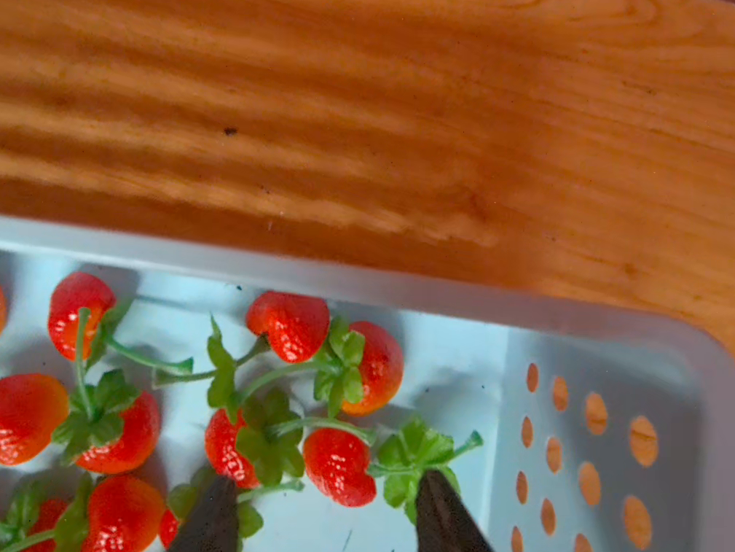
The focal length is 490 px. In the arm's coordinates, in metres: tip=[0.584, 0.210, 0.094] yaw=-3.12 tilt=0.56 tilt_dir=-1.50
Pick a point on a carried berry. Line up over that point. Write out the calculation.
Carried berry: pixel (336, 453)
Where the gripper would land: (339, 411)
Gap right in the picture ≈ -0.001 m
Gap up in the picture ≈ -0.011 m
Picture right, in the arm's axes = (cos(yaw), sin(yaw)) = (cos(-3.12), sin(-3.12)) = (-1.000, -0.022)
Picture up, in the arm's axes = (-sin(yaw), cos(yaw)) = (0.022, -1.000)
Move = gap right · picture right + gap up · picture up = -0.001 · (-1.000, -0.022) + (-0.011) · (0.022, -1.000) = (0.001, 0.011) m
New position = tip + move = (0.584, 0.210) + (0.001, 0.011) = (0.585, 0.221) m
Distance to move = √(0.001² + 0.011²) = 0.011 m
Lined up already (within 0.02 m)? 0.011 < 0.02, so yes
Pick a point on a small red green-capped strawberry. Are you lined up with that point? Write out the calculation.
Small red green-capped strawberry: pixel (288, 319)
Where the gripper would land: (339, 411)
Gap right in the picture ≈ -0.016 m
Gap up in the picture ≈ 0.028 m
Picture right, in the arm's axes = (cos(yaw), sin(yaw)) = (cos(-3.12), sin(-3.12)) = (-1.000, -0.022)
Picture up, in the arm's axes = (-sin(yaw), cos(yaw)) = (0.022, -1.000)
Move = gap right · picture right + gap up · picture up = -0.016 · (-1.000, -0.022) + 0.028 · (0.022, -1.000) = (0.017, -0.028) m
New position = tip + move = (0.584, 0.210) + (0.017, -0.028) = (0.601, 0.182) m
Distance to move = √(0.017² + (-0.028)²) = 0.033 m
Lined up (within 0.02 m)? 0.033 ≥ 0.02, so no
